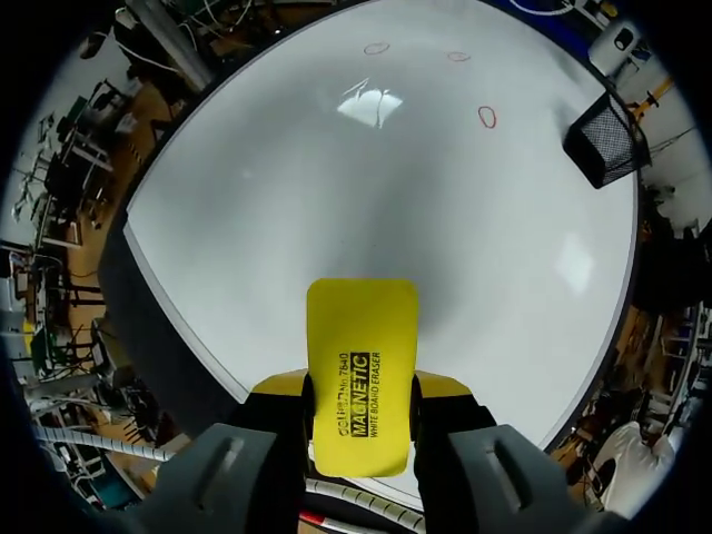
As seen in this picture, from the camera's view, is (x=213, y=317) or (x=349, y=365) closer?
(x=349, y=365)

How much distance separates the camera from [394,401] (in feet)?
0.286

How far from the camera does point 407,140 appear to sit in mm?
175

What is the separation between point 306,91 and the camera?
18.7cm

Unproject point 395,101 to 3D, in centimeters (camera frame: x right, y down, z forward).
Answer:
(3.2, -16.3, 17.9)

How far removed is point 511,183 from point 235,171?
0.827 feet

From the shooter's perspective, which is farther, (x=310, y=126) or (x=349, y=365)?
(x=310, y=126)

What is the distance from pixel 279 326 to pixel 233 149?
0.178 m

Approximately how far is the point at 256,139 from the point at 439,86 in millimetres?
196

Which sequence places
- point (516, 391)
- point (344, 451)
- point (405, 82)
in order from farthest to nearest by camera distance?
point (405, 82) → point (516, 391) → point (344, 451)

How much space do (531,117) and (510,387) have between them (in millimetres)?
285

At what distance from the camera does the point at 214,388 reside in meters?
0.168

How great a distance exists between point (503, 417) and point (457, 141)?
249 mm

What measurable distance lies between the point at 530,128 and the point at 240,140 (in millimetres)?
307

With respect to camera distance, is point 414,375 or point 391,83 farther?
point 391,83

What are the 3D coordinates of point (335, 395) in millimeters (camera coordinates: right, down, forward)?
(-11, 51, 87)

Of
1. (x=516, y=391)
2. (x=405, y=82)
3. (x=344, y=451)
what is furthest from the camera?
(x=405, y=82)

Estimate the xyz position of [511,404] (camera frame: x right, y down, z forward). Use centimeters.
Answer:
(13.1, 11.6, 15.1)

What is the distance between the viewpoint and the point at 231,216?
0.179m

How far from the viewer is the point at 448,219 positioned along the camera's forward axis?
0.549 feet

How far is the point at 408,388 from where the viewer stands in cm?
8.8

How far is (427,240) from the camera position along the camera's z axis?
16.7 centimetres

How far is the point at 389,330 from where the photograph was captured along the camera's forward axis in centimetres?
9.2
